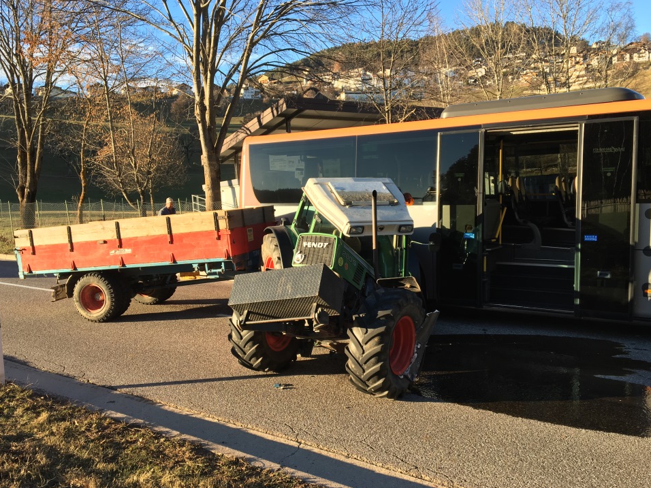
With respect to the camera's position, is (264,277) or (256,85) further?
(256,85)

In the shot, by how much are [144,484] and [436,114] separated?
19844 millimetres

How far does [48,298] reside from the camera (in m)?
11.7

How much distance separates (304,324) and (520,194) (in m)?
7.39

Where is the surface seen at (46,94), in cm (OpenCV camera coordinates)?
(-1162, -624, 2277)

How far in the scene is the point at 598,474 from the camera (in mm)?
3971

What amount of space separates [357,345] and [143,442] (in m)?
2.06

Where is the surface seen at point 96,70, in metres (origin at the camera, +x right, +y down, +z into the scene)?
(-8.28, -6.28, 19.76)

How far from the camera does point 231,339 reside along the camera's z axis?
6106 mm

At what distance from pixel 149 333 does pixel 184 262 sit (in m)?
1.25

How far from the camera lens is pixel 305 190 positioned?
20.6 feet

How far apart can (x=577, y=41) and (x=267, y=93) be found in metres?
13.6

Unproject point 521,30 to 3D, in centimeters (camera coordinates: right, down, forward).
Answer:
(812, -882, 2271)

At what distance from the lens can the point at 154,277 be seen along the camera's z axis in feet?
31.2

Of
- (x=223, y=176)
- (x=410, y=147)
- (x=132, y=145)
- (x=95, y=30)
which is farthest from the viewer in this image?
(x=223, y=176)

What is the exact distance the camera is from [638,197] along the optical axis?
24.6ft

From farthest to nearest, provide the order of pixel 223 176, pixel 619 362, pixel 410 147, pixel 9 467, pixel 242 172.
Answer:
1. pixel 223 176
2. pixel 242 172
3. pixel 410 147
4. pixel 619 362
5. pixel 9 467

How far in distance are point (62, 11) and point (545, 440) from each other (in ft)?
56.1

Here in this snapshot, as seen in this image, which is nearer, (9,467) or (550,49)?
(9,467)

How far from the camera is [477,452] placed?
172 inches

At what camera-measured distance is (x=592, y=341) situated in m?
7.66

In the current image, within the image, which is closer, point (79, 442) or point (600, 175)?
point (79, 442)

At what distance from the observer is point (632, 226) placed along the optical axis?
7522 mm
